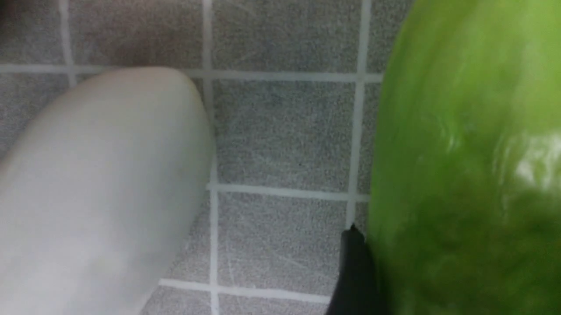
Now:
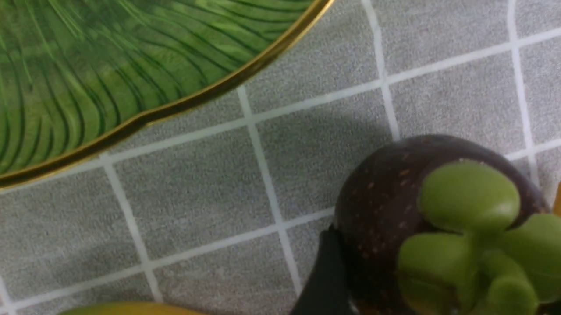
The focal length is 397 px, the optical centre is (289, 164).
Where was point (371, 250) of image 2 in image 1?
moved
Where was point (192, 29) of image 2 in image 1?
out of view
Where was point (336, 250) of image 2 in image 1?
on the gripper
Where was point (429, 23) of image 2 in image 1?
out of view
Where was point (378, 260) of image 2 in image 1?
moved
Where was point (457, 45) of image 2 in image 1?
out of view
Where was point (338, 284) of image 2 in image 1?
on the gripper
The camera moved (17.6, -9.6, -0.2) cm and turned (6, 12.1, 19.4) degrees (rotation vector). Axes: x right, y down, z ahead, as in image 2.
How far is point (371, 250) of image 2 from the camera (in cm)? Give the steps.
Same point in image 1: it moved, so can't triangulate
Estimated depth ≈ 10.0 cm
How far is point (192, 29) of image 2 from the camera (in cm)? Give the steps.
Same point in image 1: out of view, so can't triangulate
Estimated depth ≈ 12.7 cm
